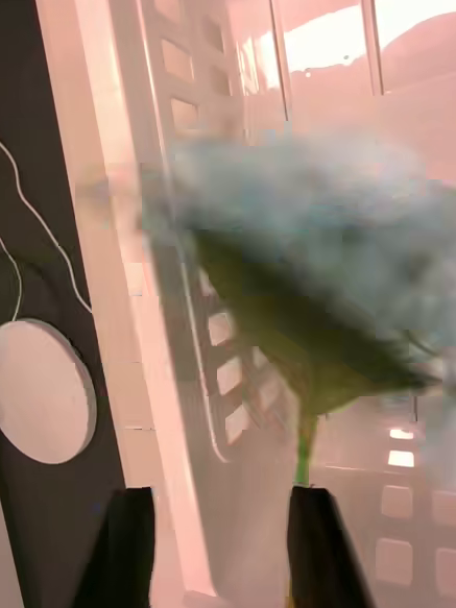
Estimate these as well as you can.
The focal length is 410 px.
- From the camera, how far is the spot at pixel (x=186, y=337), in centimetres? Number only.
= 18
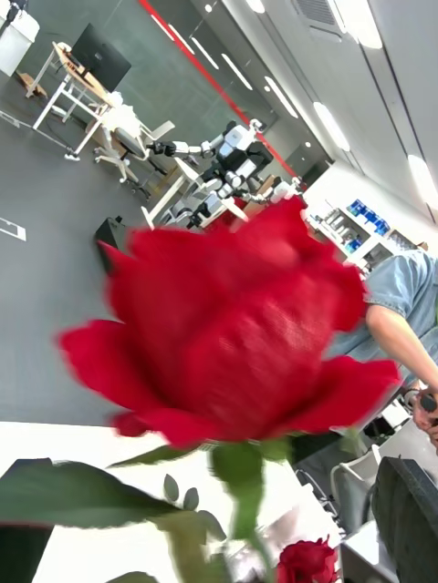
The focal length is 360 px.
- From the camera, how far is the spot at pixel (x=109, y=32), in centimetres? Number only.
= 443
